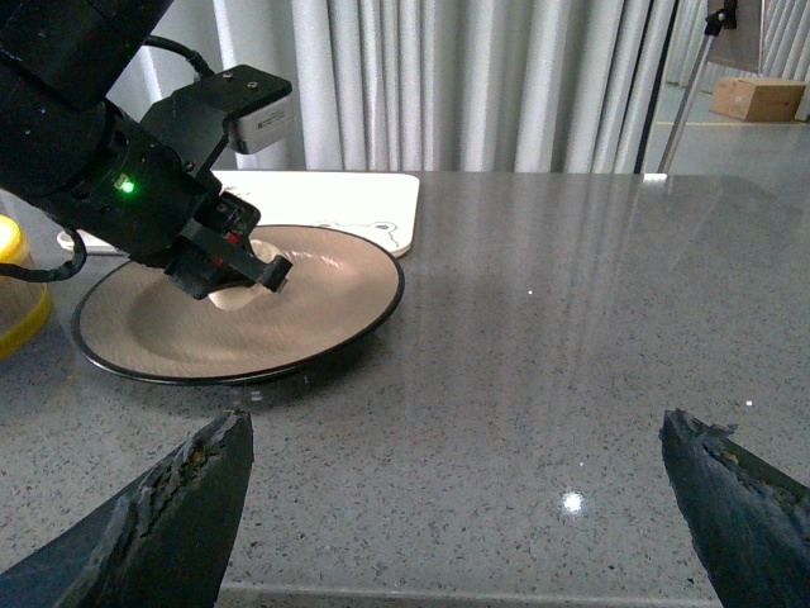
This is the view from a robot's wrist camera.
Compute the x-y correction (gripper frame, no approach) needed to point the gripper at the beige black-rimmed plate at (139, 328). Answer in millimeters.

Left 189 mm; down 111 mm.

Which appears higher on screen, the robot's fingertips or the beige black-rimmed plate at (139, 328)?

The beige black-rimmed plate at (139, 328).

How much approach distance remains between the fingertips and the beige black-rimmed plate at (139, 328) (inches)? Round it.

8 in.

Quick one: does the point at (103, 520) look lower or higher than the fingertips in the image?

Lower.

